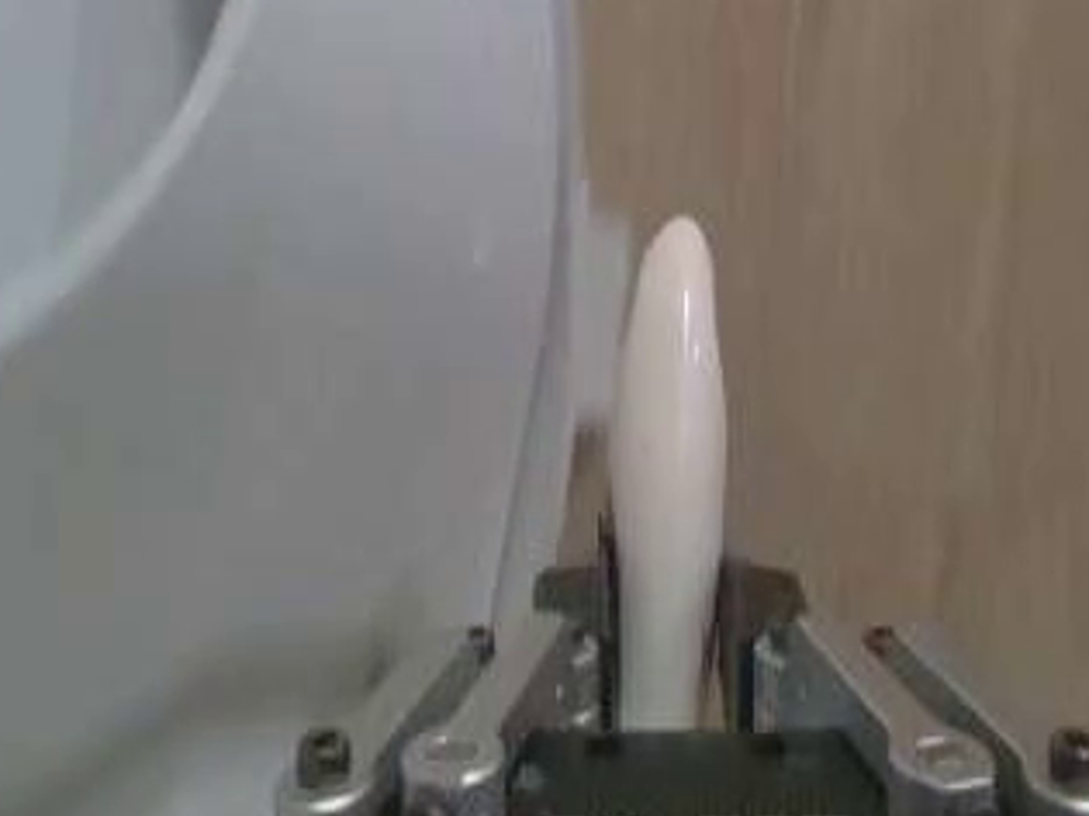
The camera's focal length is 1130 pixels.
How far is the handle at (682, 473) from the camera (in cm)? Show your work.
Real span ≈ 2.2 cm
Edges: (610, 473), (727, 473)
Span in the image = 727 − 610 = 117 px
Distance from the camera = focal length × real span / span in the image = 1130 × 2.2 / 117 = 21.2 cm
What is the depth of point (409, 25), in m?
0.258
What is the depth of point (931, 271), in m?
0.532
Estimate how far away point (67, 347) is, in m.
0.200
